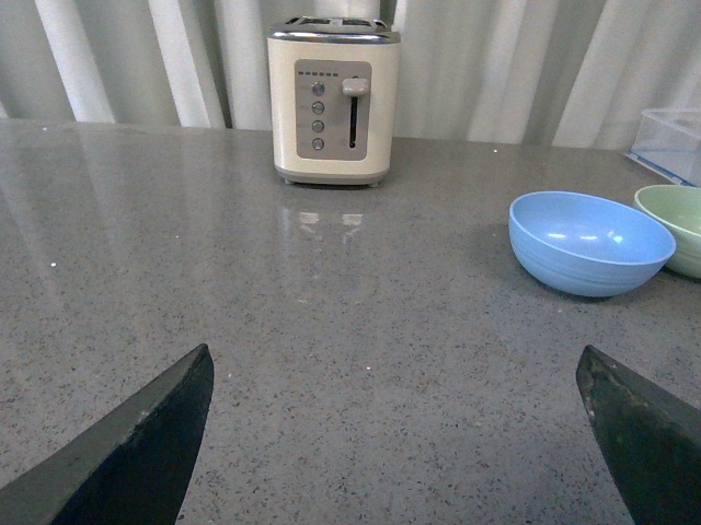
What's the remaining forward stroke to the blue bowl at (590, 240) (millimeters)? Leave out the unit.
=> 313
how far is the blue bowl at (590, 240) off the gripper centerline, left or right (millimeters)? Leave out the unit. Use signs: + is right.
=> 233
